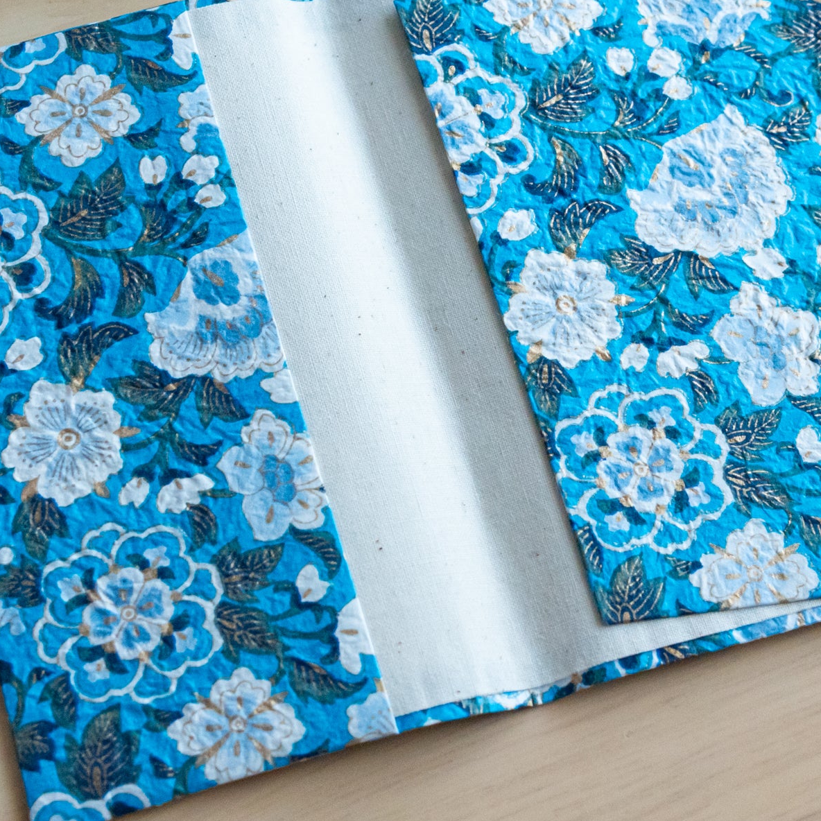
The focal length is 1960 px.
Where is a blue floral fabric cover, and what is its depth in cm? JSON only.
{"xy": [197, 385], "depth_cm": 40.4}
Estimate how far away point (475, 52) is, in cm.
43.1
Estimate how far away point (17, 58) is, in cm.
42.3
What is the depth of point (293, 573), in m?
0.395
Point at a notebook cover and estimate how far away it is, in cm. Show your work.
Position in the image: (121, 422)
Edge pixels: (24, 41), (212, 780)
Size in pixels = √((212 - 24)² + (780 - 41)²) = 763 px
Physical size ≈ 15.6 cm
Distance from the camera = focal length × physical size / size in pixels = 1960 × 15.6 / 763 = 40.1 cm
